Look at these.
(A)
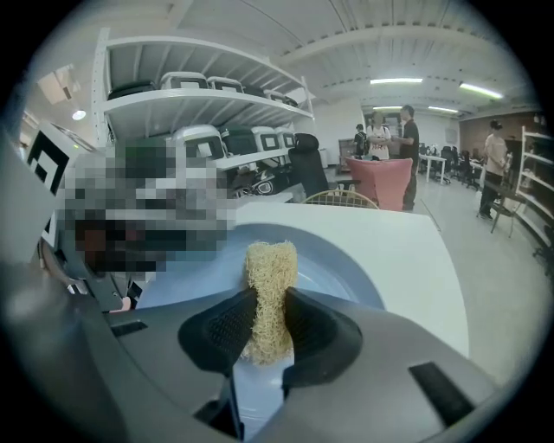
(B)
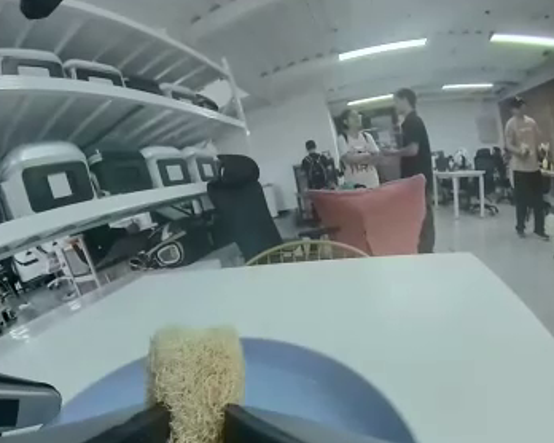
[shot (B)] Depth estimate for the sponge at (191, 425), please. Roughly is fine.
7 centimetres.
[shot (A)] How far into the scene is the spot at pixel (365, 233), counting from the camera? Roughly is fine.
29 centimetres.
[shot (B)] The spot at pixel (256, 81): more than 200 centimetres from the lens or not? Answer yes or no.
Yes.
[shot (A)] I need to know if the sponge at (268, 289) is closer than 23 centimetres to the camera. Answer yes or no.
Yes.
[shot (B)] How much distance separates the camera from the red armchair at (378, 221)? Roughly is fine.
137 centimetres.
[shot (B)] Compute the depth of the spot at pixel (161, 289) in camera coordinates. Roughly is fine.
50 centimetres.
